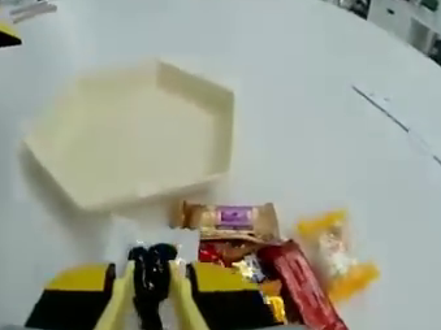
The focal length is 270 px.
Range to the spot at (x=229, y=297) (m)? 0.084 m.
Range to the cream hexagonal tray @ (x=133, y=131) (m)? 0.270 m.
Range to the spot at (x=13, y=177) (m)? 0.214 m.
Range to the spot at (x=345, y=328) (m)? 0.157 m.
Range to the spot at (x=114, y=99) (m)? 0.304 m.
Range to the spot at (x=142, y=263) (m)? 0.131 m.
